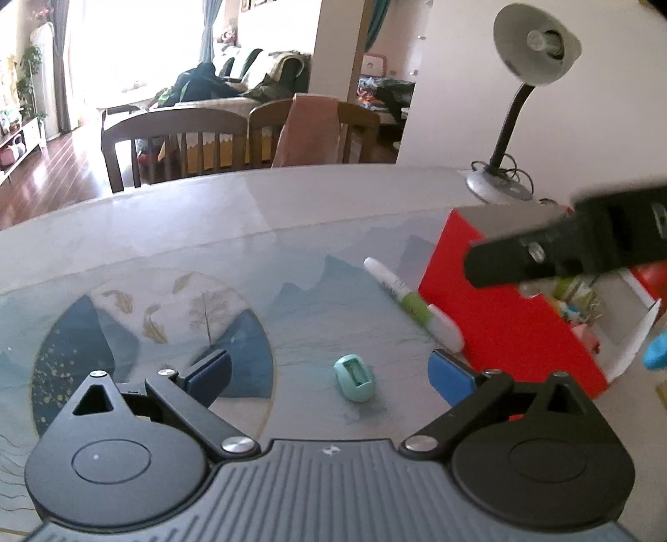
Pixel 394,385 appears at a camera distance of 24.4 centimetres.
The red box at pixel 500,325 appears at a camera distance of 22.9 centimetres.
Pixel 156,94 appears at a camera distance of 237.5 centimetres.
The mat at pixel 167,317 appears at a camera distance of 26.0 centimetres.
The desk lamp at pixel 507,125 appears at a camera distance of 51.5 centimetres.
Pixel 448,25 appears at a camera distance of 73.4 centimetres.
